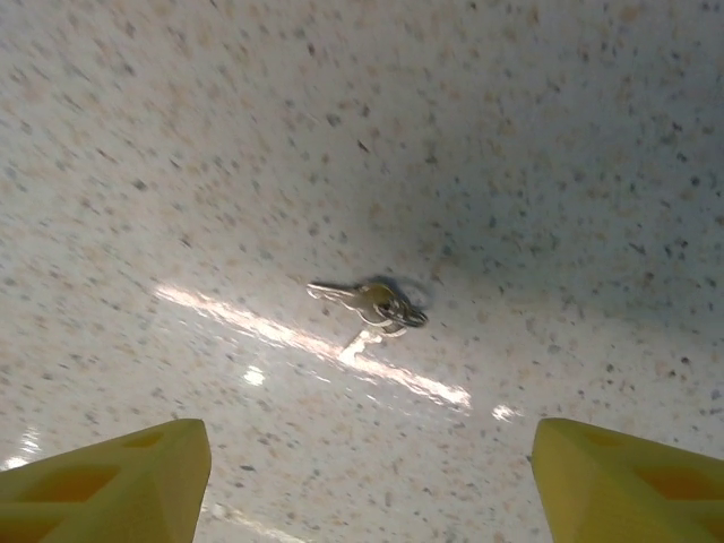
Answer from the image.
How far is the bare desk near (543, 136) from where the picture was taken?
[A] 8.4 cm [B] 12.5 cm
B
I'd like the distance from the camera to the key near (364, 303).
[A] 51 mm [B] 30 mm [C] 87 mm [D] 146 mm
D
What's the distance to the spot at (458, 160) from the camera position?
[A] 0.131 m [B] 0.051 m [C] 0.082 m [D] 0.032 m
A
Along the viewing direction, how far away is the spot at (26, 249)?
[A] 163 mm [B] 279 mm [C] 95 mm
A
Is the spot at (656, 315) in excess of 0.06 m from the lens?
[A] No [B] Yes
B
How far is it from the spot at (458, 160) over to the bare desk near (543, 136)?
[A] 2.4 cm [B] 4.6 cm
A
